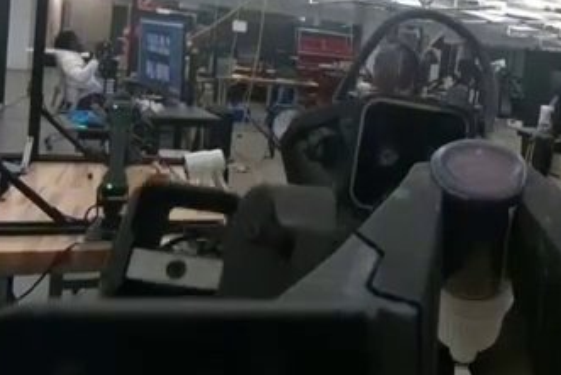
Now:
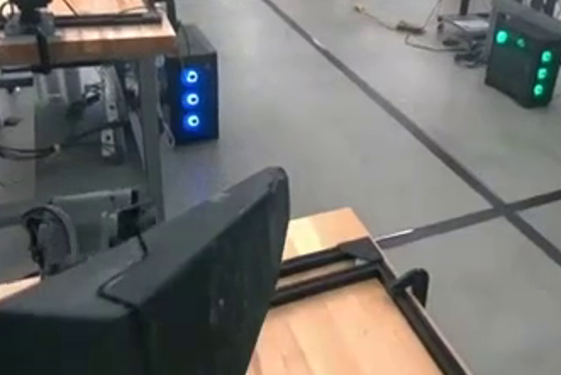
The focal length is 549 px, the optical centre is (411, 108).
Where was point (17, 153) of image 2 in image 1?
hidden
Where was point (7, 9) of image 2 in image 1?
[93, 212]
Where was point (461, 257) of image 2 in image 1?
out of view
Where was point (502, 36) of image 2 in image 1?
out of view
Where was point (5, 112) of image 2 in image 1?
hidden
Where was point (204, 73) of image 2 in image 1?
hidden
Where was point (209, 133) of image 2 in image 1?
hidden
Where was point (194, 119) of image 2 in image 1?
hidden
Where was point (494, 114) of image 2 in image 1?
out of view
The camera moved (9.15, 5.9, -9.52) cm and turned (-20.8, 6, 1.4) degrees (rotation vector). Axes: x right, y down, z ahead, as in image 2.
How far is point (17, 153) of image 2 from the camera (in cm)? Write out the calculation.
Match in image 1: hidden, so can't triangulate
Depth by eye: about 213.7 cm
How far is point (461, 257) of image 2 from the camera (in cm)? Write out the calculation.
Match in image 1: out of view, so can't triangulate
Depth by eye: about 224.5 cm
